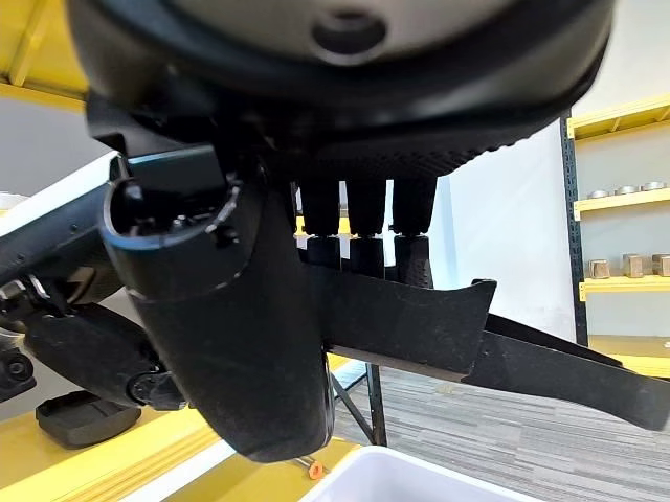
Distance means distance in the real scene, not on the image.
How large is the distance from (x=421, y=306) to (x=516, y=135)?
4.1 cm

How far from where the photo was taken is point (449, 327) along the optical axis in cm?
7.8

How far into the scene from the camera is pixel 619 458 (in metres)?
1.102

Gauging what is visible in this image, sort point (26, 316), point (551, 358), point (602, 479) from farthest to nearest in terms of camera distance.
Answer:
point (602, 479)
point (26, 316)
point (551, 358)

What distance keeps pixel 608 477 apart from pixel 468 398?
2.252ft

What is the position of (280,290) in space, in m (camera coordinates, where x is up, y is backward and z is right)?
(-0.006, -0.062, -0.011)

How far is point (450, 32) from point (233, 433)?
0.084 meters

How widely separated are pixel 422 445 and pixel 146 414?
1131mm

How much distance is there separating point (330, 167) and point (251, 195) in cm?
1.7

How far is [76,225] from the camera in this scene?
14.5cm

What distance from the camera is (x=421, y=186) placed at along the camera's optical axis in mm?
93

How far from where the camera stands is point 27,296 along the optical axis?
0.496ft

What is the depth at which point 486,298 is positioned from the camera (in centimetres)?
7.9

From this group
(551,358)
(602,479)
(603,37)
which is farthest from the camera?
(602,479)

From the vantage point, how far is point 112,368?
0.547ft

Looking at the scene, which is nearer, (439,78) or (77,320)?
(439,78)

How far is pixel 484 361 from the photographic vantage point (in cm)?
9.3

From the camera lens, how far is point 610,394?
109mm

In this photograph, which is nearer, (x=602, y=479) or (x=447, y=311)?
(x=447, y=311)

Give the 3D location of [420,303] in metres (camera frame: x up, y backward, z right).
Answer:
(-0.011, -0.077, 0.021)

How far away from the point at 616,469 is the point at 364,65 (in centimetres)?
157.8

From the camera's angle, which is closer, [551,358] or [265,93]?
[265,93]

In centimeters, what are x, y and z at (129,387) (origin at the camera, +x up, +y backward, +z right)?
(-6.8, -16.7, -10.9)
